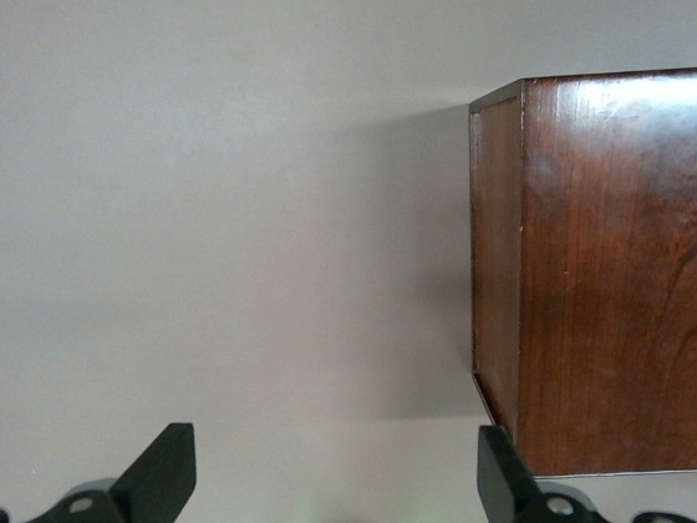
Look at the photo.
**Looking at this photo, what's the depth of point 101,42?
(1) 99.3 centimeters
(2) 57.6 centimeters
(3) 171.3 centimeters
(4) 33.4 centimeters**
2

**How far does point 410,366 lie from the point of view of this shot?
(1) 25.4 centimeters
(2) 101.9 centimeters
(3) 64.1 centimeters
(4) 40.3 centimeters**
3

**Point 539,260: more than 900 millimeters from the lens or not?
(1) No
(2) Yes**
1

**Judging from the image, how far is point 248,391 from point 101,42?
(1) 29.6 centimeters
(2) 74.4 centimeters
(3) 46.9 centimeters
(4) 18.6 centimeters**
3

